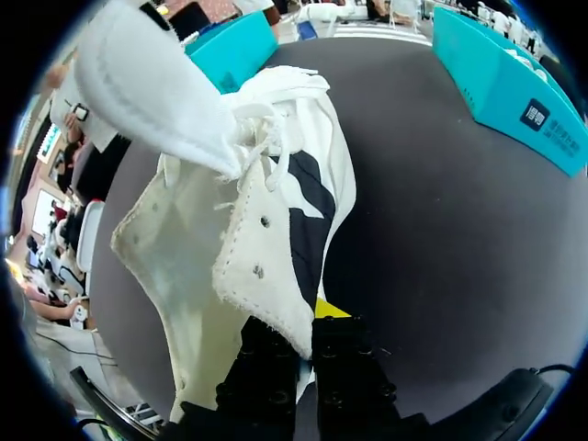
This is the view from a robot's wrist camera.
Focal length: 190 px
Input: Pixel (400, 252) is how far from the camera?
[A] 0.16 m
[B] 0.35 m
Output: [A]
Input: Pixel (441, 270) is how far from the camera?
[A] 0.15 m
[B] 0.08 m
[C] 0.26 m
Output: [A]
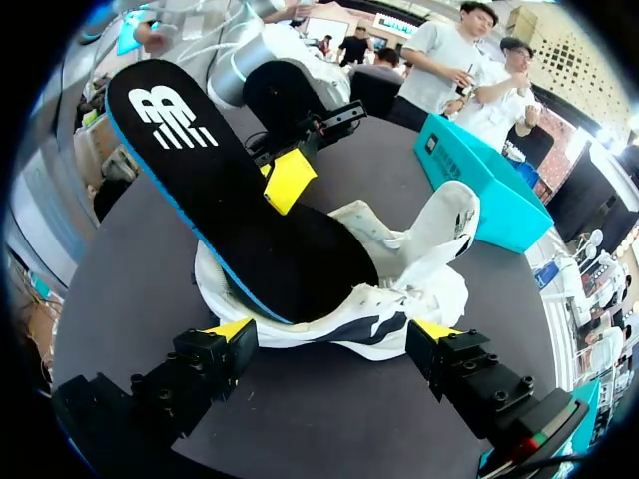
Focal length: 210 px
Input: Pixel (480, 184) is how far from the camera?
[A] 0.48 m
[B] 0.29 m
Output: [B]
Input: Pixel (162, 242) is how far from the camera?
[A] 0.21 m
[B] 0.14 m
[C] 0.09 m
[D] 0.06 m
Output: [A]
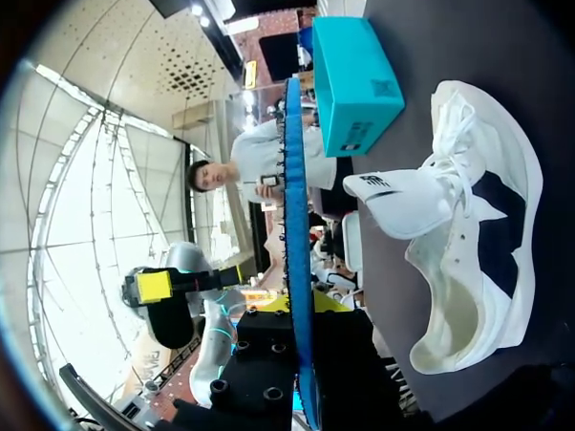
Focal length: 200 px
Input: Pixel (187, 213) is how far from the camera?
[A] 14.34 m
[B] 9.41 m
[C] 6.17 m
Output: [C]
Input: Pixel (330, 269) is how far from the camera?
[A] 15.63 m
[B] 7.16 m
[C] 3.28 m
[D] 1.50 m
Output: [C]
